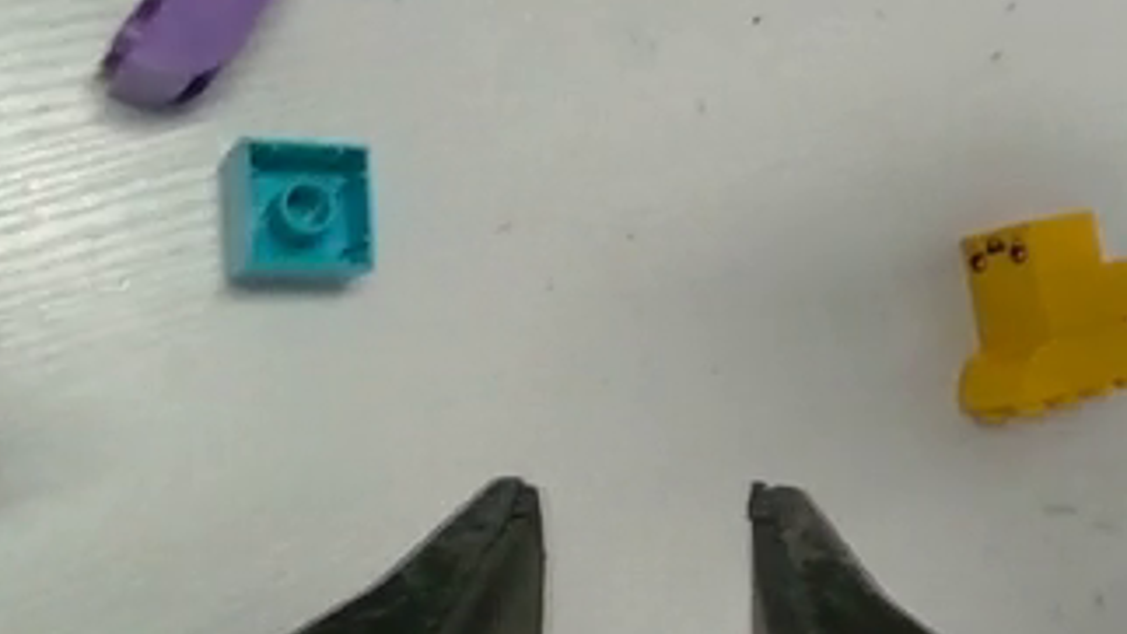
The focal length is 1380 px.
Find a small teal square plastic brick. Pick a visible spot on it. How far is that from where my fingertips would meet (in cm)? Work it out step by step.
Where the fingertips would meet: at (645, 514), depth ≈ 14.9 cm
Small teal square plastic brick: at (295, 197), depth ≈ 33.8 cm
Forward = object depth - fingertip depth = 33.8 - 14.9 = 18.9 cm
Right of the fingertips ≈ -9.3 cm
Down from the fingertips ≈ -5.7 cm
Straight-line distance = √(forward² + right² + down²) = √(18.9² + (-9.3)² + (-5.7)²) = 21.8 cm
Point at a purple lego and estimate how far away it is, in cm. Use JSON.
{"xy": [197, 15], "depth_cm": 31.5}
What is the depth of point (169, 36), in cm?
31.1
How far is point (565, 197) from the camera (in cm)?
39.5
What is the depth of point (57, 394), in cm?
32.1
